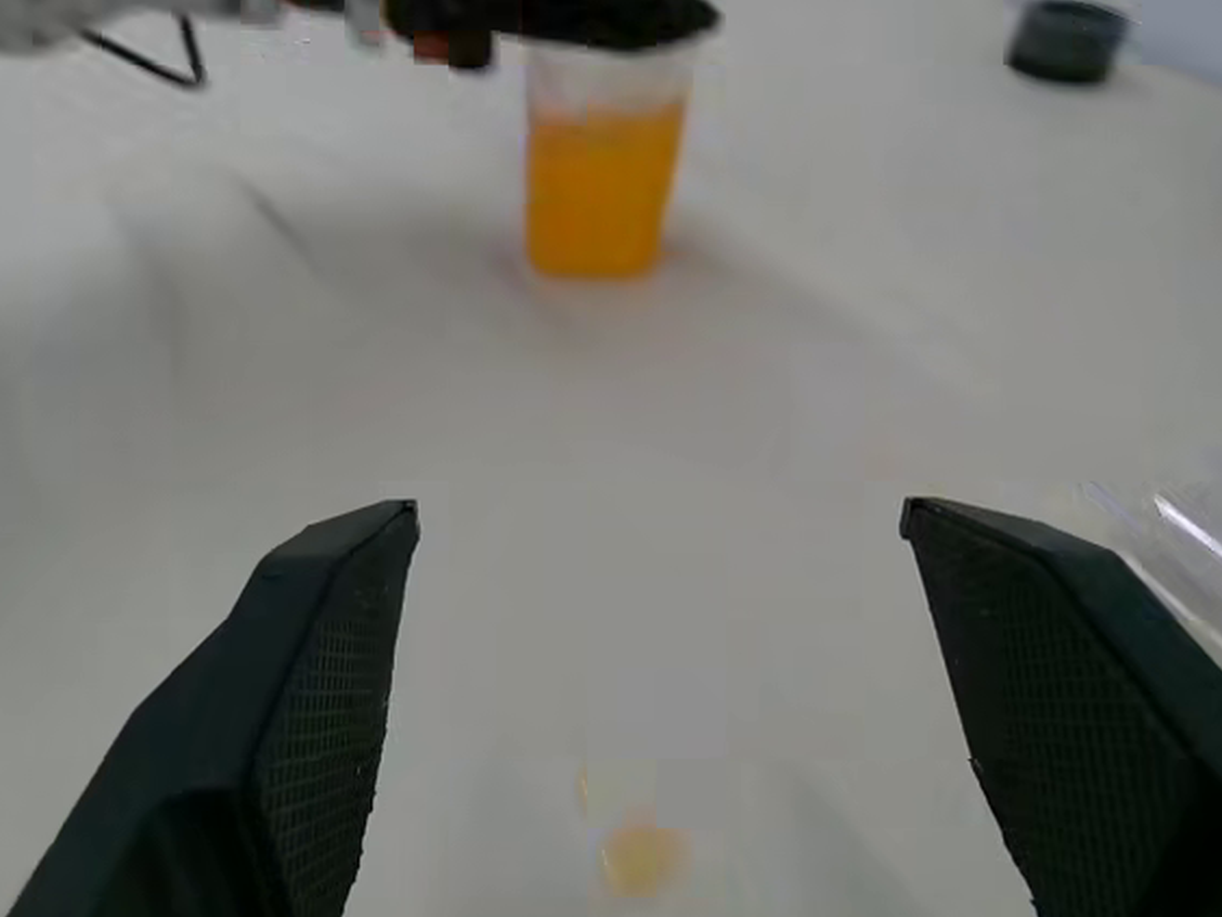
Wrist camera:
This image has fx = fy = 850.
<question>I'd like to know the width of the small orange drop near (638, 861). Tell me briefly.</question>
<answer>The real width of the small orange drop near (638, 861) is roughly 18 mm.</answer>
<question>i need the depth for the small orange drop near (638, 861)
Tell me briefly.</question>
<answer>The distance from the camera to the small orange drop near (638, 861) is 183 mm.</answer>
